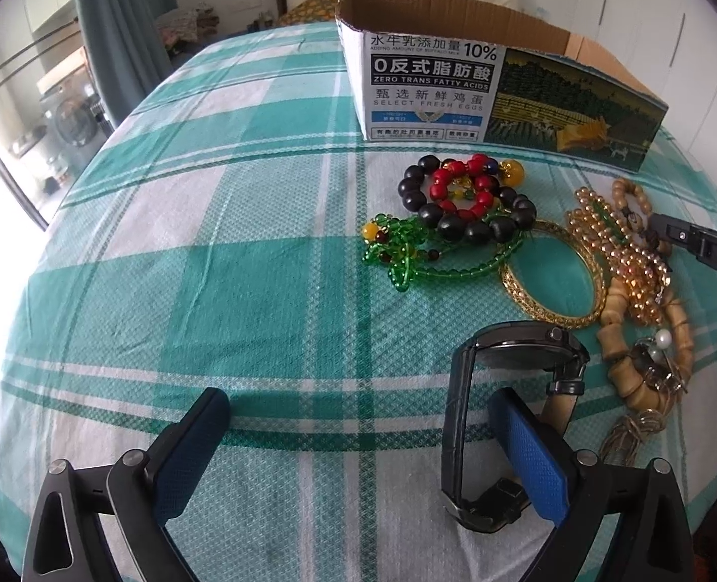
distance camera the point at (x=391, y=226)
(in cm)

13 cm.

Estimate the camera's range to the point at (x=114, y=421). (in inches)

4 in.

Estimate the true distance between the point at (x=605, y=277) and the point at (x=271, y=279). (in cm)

18 cm.

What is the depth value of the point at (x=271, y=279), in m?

0.14 m.

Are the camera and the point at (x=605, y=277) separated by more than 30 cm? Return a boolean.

False

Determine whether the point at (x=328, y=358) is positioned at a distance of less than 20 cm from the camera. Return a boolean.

True

